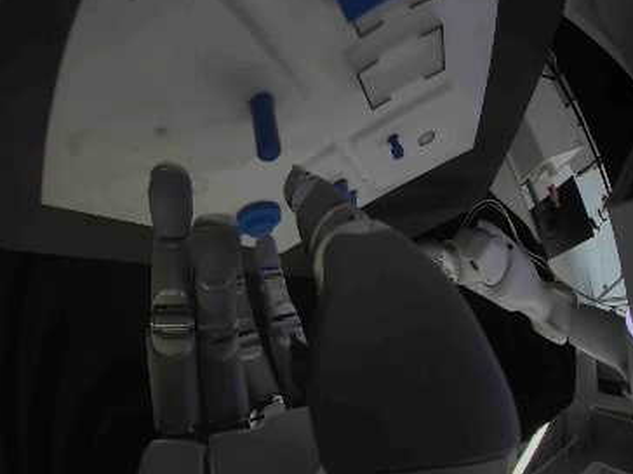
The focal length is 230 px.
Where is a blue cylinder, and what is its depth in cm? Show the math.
Pixel: (263, 106)
Edge pixels: (260, 94), (270, 160)
Size in the image = sqrt((270 - 260)^2 + (160 - 94)^2) = 67 px
Physical size: about 4.2 cm
Depth = focal length * physical size / size in the image = 230 * 4.2 / 67 = 14.4 cm
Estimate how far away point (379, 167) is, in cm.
28.7
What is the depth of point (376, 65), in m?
0.135
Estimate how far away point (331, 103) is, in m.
0.177
